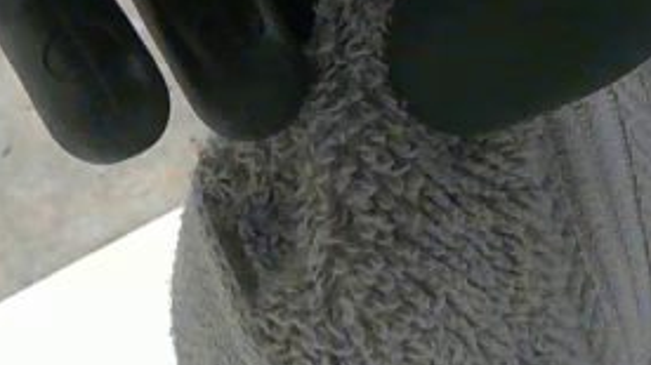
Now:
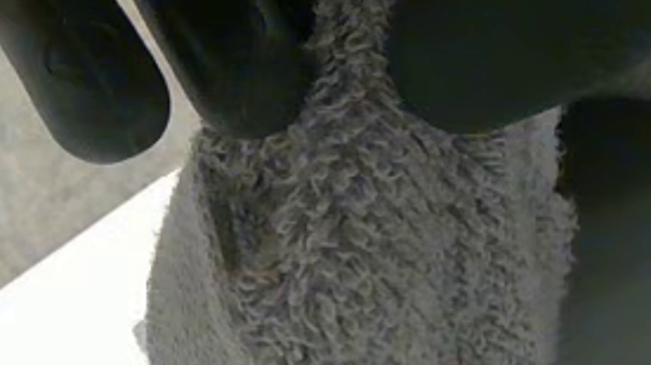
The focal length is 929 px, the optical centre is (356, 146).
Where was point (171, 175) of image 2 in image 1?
[70, 270]
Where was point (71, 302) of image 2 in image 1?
out of view
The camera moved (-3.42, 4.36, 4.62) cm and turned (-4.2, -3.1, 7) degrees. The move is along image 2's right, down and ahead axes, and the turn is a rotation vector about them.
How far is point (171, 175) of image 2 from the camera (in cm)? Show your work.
In image 1: (70, 270)
Lens distortion: small
With the camera's turn undone = (70, 270) rotated by (4.2, 3.1, -7) degrees = (139, 230)
Disparity in y = 230 - 175 = 55 px
Pixels from centre = 230 - 146 = 84 px
Depth = (focal length × move down - pixels from centre × move ahead) / disparity = (929 × 4.36 - 84 × 4.62) / 55 = (4050.44 - 388.08) / 55 = 3662.36 / 55 = 66.6 cm
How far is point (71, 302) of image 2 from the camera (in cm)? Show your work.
In image 1: out of view, so can't triangulate
Estimated depth ≈ 55.3 cm
